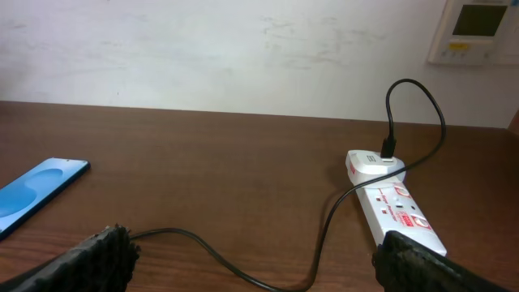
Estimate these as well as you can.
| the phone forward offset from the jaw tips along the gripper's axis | 21 cm. |
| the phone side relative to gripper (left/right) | Left. |
